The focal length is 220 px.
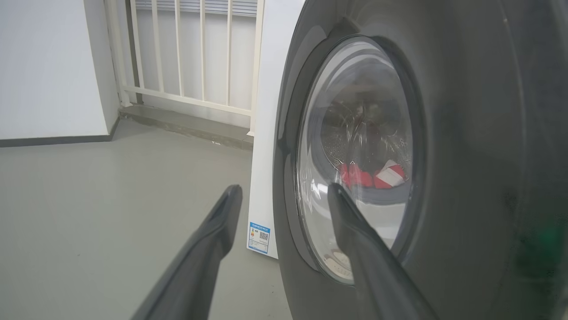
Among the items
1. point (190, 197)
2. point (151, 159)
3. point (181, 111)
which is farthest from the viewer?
point (181, 111)

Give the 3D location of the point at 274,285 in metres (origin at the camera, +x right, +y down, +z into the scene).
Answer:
(-0.031, 0.345, 0.646)

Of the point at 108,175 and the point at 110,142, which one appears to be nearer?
the point at 108,175

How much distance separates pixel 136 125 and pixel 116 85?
328 mm

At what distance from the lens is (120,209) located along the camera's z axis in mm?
857

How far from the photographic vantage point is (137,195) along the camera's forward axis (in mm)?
943

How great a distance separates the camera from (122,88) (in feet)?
4.961

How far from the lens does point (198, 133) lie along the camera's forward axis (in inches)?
58.34

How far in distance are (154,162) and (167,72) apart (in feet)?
2.217

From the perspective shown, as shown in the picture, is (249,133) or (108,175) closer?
(108,175)

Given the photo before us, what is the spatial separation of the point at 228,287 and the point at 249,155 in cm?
92.2

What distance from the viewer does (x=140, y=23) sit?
136.0 centimetres

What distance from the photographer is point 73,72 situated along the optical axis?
1168 mm

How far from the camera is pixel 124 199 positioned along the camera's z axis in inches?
35.92

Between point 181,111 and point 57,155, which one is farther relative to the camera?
point 181,111

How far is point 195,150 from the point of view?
4.586 feet

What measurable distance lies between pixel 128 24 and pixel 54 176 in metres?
1.065

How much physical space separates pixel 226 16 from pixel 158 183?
1.034 m

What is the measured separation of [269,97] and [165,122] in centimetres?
130.2

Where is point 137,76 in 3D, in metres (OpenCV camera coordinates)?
(-1.041, -0.673, 1.492)

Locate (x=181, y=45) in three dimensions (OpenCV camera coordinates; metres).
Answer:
(-0.666, -0.818, 1.370)

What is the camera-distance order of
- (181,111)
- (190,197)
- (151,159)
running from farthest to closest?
(181,111)
(151,159)
(190,197)

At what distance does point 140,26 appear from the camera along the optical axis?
1.368m
